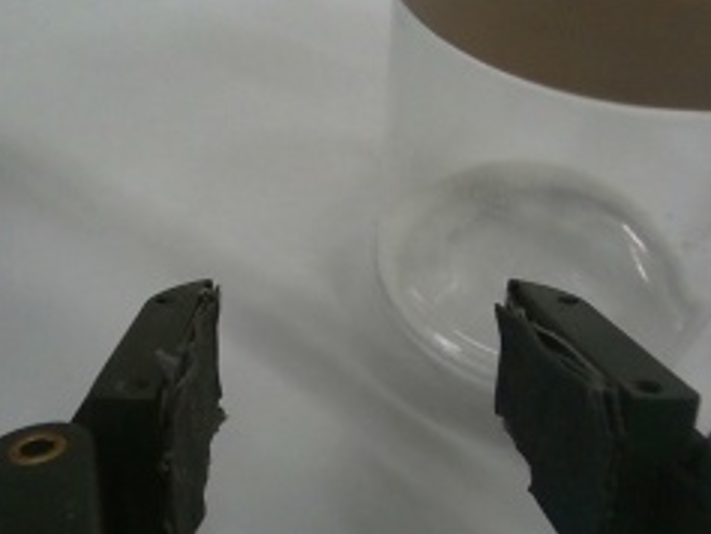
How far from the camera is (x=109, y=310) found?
165 millimetres

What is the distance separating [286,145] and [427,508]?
0.124 metres

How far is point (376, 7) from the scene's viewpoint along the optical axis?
27.2cm

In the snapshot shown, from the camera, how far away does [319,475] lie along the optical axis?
0.139m

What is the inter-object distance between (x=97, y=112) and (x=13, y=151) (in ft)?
0.103

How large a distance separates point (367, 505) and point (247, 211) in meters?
0.093

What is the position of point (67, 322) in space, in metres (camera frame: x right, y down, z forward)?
(-0.075, 0.014, 0.163)

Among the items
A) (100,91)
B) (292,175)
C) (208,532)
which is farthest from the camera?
(100,91)

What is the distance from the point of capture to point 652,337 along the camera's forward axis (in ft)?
0.537

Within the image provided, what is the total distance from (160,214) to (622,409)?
0.148m

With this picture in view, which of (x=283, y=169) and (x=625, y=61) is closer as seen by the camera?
(x=625, y=61)

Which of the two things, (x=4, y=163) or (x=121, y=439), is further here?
(x=4, y=163)

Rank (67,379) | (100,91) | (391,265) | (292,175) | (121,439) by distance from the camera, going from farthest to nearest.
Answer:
(100,91) > (292,175) > (391,265) > (67,379) > (121,439)

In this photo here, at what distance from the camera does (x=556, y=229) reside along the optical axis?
18.8 centimetres

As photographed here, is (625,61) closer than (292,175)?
Yes

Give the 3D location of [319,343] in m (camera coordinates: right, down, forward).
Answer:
(-0.009, 0.019, 0.161)

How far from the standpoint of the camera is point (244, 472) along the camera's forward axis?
0.138 meters

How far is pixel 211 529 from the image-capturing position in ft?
0.427

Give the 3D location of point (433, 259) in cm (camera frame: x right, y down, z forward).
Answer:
(2.1, -0.2, 18.0)

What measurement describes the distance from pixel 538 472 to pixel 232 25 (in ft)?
0.741

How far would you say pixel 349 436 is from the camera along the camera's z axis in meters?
0.145

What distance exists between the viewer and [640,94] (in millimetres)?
89

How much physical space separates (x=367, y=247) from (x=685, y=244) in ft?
0.284
